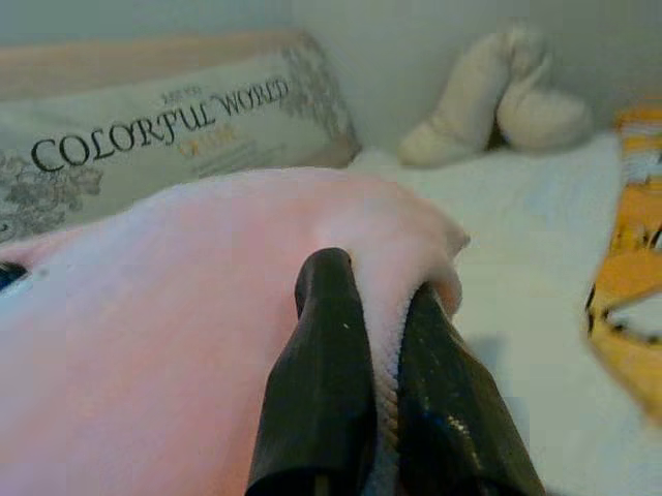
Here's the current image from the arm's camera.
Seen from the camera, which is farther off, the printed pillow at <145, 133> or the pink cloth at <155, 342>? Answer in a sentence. My answer is the printed pillow.
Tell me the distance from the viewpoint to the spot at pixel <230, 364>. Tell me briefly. Depth: 3.6 inches.
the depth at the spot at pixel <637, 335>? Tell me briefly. Looks like 15.7 inches.
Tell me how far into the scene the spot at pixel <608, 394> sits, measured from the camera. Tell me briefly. 14.0 inches, roughly.
